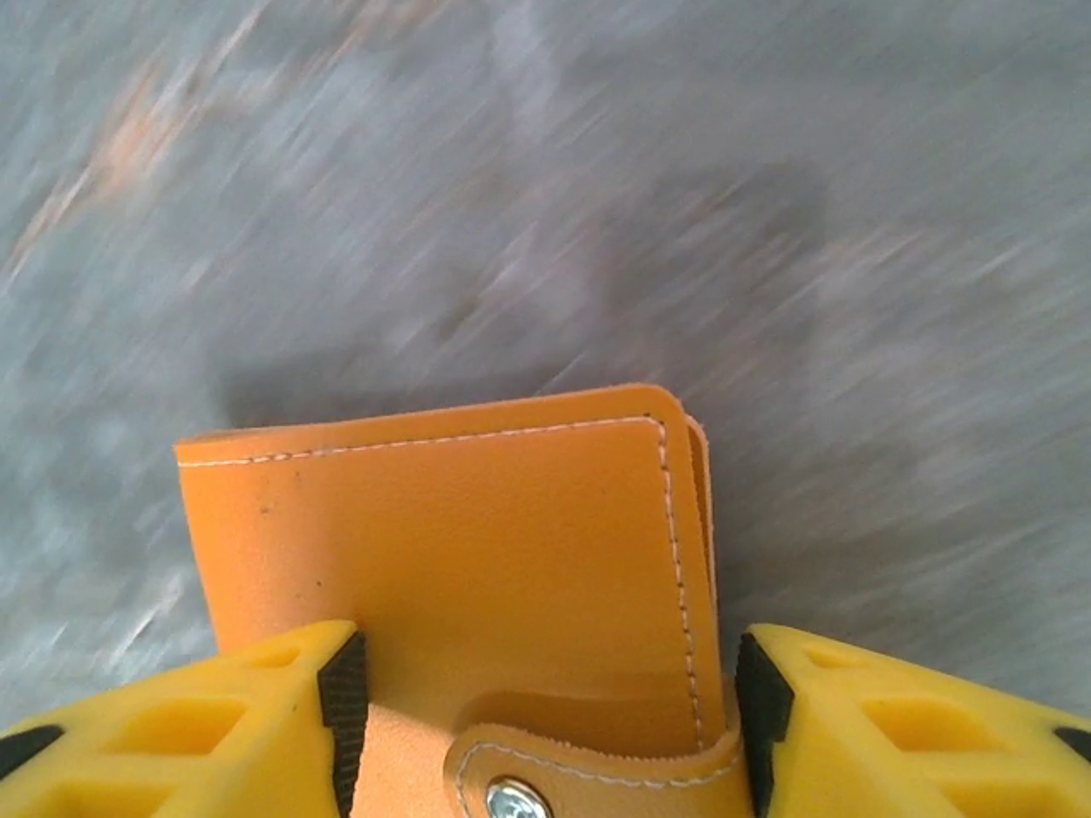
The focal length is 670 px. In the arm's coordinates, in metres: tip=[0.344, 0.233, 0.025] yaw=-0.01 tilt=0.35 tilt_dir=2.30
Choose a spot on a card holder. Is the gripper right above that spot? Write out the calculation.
Card holder: pixel (461, 546)
Spot straight below the gripper: (555, 654)
Gap right in the image ≈ -0.011 m
Gap up in the image ≈ 0.019 m
Image right, in the arm's axes = (cos(yaw), sin(yaw)) = (cos(-0.01), sin(-0.01)) = (1.000, -0.010)
Image up, in the arm's axes = (-sin(yaw), cos(yaw)) = (0.010, 1.000)
Move = gap right * image right + gap up * image up = -0.011 * (1.000, -0.010) + 0.019 * (0.010, 1.000) = (-0.011, 0.019) m
New position = tip + move = (0.344, 0.233) + (-0.011, 0.019) = (0.333, 0.252) m
Length of the move = sqrt((-0.011)^2 + 0.019^2) = 0.022 m
Lined up (within 0.02 m)? 0.022 >= 0.02, so no
